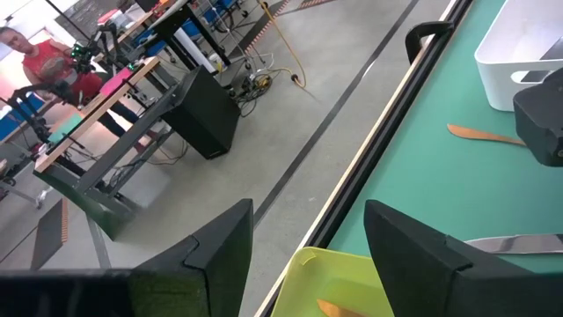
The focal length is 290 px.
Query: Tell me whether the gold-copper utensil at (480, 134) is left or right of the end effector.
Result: right
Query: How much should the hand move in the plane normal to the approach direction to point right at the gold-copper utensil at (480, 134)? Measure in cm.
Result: 23.0 centimeters right and 3.2 centimeters down
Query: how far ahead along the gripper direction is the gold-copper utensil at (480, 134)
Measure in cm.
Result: about 24.1 centimeters
